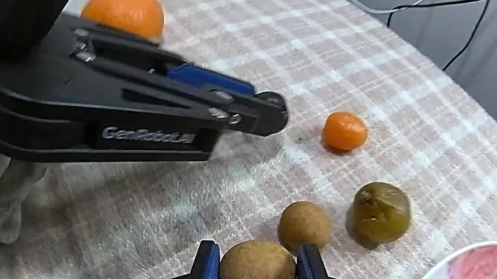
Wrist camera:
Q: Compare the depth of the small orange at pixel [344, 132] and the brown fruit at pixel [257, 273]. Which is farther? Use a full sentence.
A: Of the two, the small orange at pixel [344, 132] and the brown fruit at pixel [257, 273], the farther is the small orange.
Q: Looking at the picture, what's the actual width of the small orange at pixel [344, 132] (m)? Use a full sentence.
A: To grasp the small orange at pixel [344, 132], the gripper must open about 0.031 m.
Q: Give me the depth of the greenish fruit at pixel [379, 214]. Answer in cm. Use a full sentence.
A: The greenish fruit at pixel [379, 214] lies at roughly 16.1 cm from the camera.
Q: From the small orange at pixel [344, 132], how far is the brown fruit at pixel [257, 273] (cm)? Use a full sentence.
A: A straight line from the small orange at pixel [344, 132] to the brown fruit at pixel [257, 273] would be 11.4 cm long.
